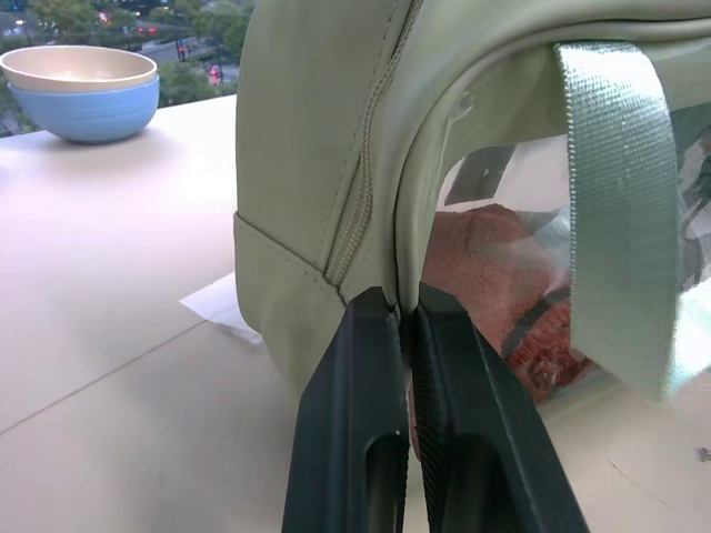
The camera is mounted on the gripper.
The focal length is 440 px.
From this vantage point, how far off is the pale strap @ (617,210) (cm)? 8.2 cm
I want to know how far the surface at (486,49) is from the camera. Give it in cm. 7.4 cm
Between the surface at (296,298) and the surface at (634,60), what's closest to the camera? the surface at (634,60)
